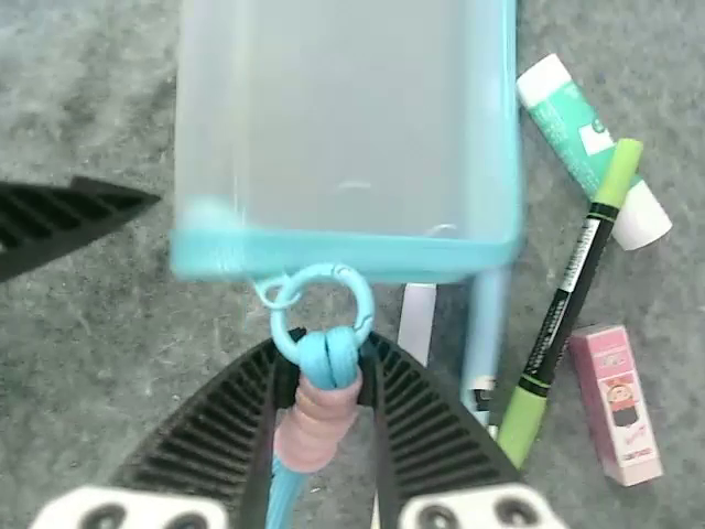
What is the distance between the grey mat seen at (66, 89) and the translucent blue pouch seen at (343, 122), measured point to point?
Going straight from the grey mat seen at (66, 89) to the translucent blue pouch seen at (343, 122) covers 4.2 inches.
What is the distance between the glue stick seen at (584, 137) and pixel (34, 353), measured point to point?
Going straight from the glue stick seen at (584, 137) to pixel (34, 353) covers 8.7 inches.
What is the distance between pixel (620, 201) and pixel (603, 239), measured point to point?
Going straight from pixel (620, 201) to pixel (603, 239) covers 0.6 inches.
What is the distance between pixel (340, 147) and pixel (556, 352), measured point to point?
Going straight from pixel (340, 147) to pixel (556, 352) covers 4.5 inches.
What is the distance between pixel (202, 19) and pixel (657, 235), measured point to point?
Going straight from pixel (202, 19) to pixel (657, 235) covers 7.6 inches.
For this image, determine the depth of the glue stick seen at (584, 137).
The distance between the lens and the glue stick seen at (584, 137) is 7.5 inches.
